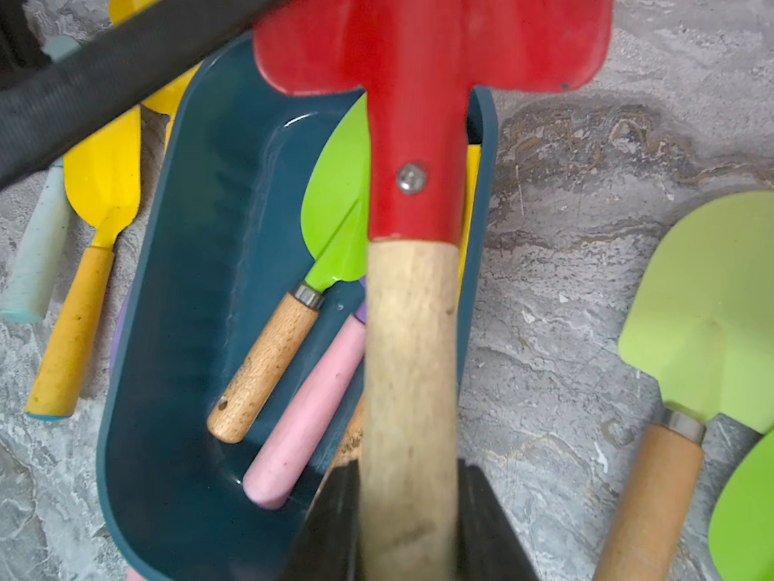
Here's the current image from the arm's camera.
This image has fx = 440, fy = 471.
Suppose the green wooden-handled shovel at (x=330, y=231) is rotated so it points at the pale green shovel at (x=727, y=312). Does it then point left or right in the camera's view?
1. right 2. left
1
If this image had been mistakenly mirrored left-to-right, on which side of the pale green shovel at (x=727, y=312) would the yellow-handled shovel at (x=103, y=175) appear, right or left?
1. left 2. right
2
If a person described the red shovel at (x=418, y=175) as being to the left of the yellow-handled shovel at (x=103, y=175) here, did they make an error?
1. yes 2. no
1
To make 'the pale green shovel at (x=727, y=312) is ___ the camera than the yellow-handled shovel at (x=103, y=175)' false, which would you put in the blank, farther from or closer to?
1. closer to 2. farther from
2
Would the yellow-handled shovel at (x=103, y=175) have a smaller row number than the pale green shovel at (x=727, y=312) in an image array where row 0 is the top?
1. no 2. yes
2
